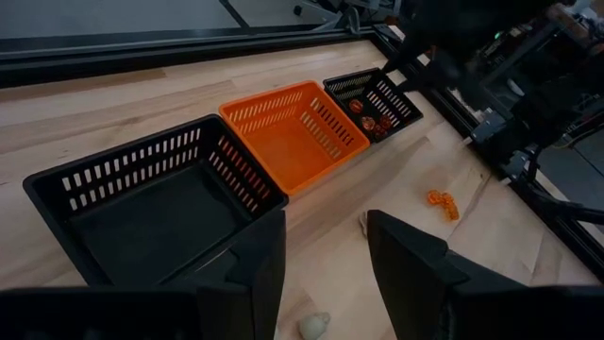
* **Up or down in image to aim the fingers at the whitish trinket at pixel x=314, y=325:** Down
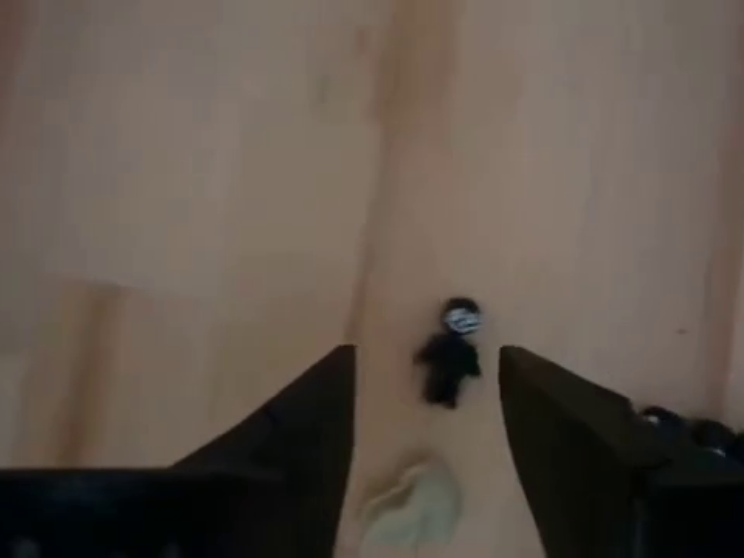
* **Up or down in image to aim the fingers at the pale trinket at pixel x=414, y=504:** Down
